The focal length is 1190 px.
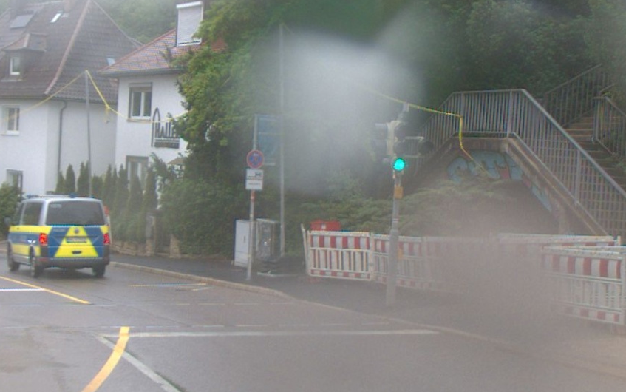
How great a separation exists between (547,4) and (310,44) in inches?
235

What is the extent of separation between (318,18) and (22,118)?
25685mm

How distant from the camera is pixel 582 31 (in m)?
29.7

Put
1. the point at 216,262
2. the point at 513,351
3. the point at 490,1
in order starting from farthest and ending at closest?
the point at 216,262, the point at 490,1, the point at 513,351

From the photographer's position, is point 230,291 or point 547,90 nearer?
point 230,291

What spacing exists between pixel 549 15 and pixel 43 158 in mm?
29200

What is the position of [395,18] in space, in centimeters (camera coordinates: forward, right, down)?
(3566, 243, -497)

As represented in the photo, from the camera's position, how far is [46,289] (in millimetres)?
25304

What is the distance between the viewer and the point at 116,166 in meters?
47.7

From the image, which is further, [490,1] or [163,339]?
[490,1]

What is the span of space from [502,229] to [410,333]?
9510 mm

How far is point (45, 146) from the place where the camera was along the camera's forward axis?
52729mm

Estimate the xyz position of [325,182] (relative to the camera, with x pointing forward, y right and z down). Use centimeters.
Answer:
(3125, 31, -35)

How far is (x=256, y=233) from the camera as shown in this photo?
1264 inches

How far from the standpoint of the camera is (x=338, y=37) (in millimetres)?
30599

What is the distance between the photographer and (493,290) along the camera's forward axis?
840 inches

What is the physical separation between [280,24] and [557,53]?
22.5ft

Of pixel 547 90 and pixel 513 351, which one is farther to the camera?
pixel 547 90

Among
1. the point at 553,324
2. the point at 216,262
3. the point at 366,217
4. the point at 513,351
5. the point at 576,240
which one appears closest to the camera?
the point at 513,351

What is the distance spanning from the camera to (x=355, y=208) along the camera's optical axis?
2745cm

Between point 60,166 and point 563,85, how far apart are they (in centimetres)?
2939

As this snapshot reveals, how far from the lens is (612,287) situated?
19.3 metres

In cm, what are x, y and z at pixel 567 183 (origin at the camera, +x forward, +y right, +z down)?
(2432, 508, -24)
